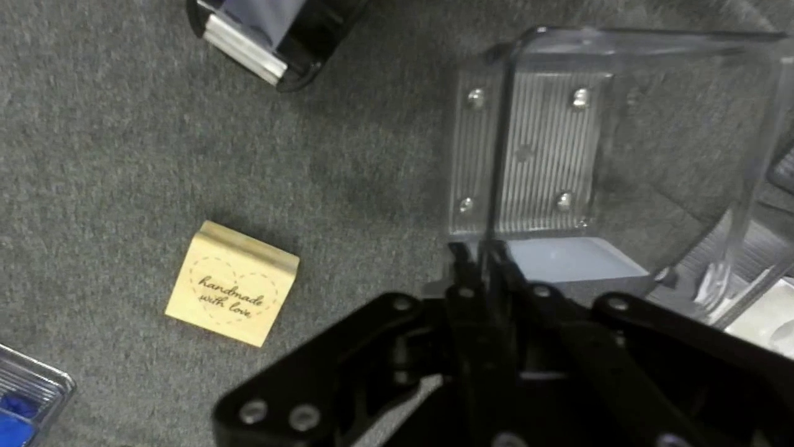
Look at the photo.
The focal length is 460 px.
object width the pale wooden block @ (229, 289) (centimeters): 6
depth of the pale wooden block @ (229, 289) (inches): 9
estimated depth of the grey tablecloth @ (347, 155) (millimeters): 231
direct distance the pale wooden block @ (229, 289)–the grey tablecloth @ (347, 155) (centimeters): 9
